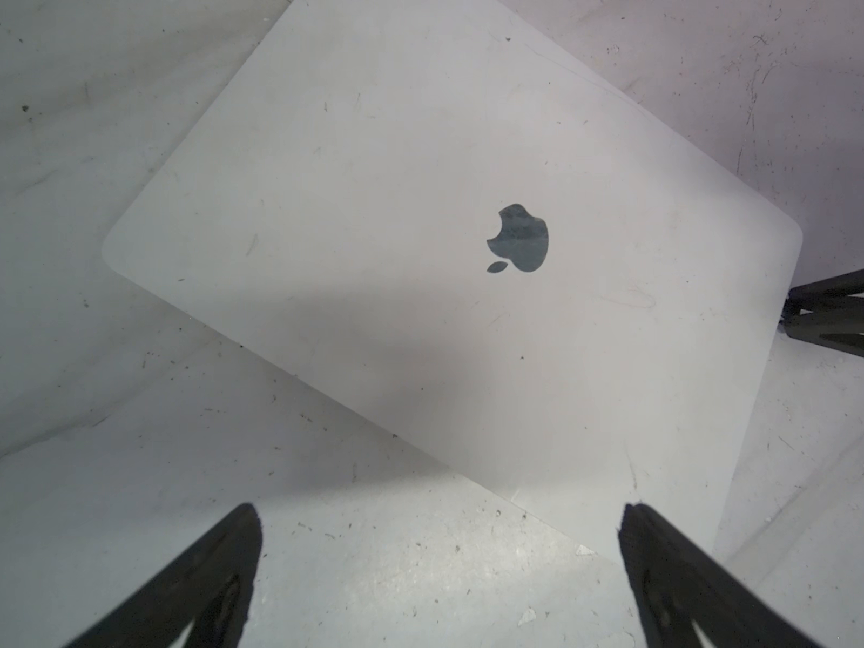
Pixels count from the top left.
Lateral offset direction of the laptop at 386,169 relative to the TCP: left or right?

The laptop at 386,169? left.

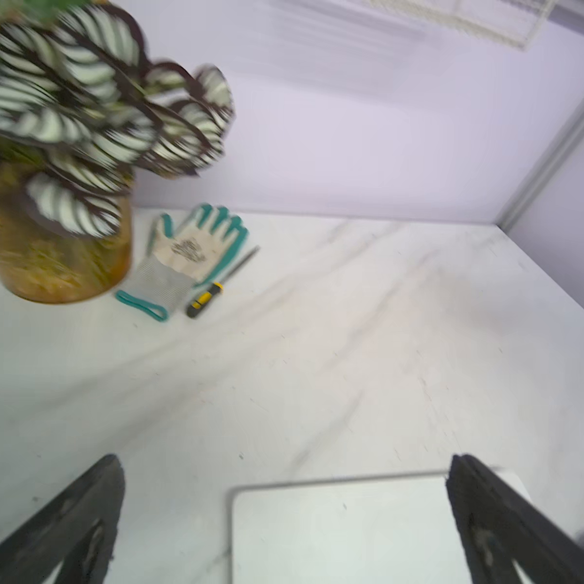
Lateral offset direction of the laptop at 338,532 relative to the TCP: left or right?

The laptop at 338,532? right.

